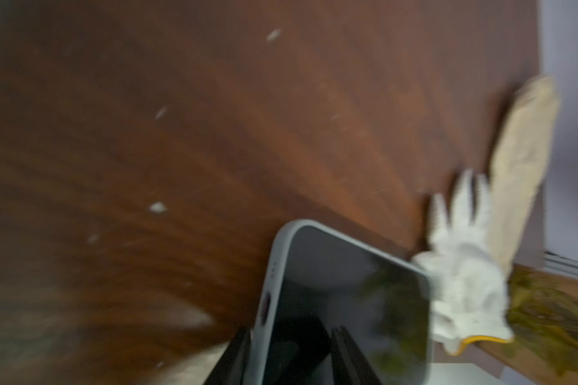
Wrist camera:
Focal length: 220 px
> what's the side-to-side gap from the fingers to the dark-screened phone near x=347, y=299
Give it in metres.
Right 0.029 metres
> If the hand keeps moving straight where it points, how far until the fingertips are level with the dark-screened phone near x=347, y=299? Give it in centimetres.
1.2 centimetres
